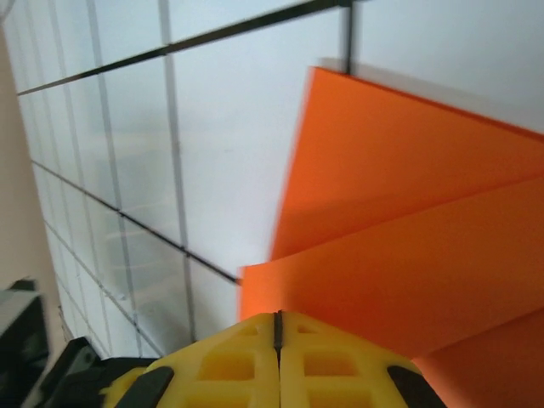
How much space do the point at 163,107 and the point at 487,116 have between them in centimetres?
14.3

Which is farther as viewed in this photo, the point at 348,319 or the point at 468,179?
the point at 348,319

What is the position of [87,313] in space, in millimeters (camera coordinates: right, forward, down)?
(-244, 440, 139)

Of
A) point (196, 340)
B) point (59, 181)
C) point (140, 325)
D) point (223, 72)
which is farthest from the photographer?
point (59, 181)

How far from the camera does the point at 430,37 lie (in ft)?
0.233

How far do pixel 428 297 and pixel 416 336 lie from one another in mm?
11

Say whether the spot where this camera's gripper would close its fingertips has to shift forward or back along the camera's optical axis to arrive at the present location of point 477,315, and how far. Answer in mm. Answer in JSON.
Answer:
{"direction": "back", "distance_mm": 20}

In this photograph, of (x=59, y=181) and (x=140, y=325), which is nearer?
(x=140, y=325)

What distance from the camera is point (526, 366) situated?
0.069m

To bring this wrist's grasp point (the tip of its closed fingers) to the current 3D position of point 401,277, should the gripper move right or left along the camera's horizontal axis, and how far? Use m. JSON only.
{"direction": "right", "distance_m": 0.031}

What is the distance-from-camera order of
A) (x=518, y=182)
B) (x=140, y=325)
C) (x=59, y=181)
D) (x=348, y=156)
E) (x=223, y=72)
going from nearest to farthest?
1. (x=518, y=182)
2. (x=348, y=156)
3. (x=223, y=72)
4. (x=140, y=325)
5. (x=59, y=181)

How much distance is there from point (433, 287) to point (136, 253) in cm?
21.4

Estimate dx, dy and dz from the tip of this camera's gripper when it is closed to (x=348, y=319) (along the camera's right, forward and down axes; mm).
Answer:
(20, 4, -2)

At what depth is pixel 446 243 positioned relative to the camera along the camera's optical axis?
0.075m

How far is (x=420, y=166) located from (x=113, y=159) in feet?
0.722

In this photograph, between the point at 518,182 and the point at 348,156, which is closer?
the point at 518,182

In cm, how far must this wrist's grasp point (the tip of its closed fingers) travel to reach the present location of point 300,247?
2.9

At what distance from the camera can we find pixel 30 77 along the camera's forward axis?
1.346ft

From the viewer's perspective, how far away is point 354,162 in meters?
0.091

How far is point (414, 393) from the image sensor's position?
5.5cm

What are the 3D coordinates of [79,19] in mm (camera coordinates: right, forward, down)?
(-135, 233, -132)

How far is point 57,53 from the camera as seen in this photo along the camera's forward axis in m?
0.294

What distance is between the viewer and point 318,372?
7.2 cm

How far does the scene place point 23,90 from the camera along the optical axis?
46.5 centimetres

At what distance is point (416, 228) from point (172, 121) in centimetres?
12.5

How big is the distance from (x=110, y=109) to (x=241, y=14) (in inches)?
5.82

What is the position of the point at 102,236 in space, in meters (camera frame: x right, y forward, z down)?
(-0.154, 0.304, 0.026)
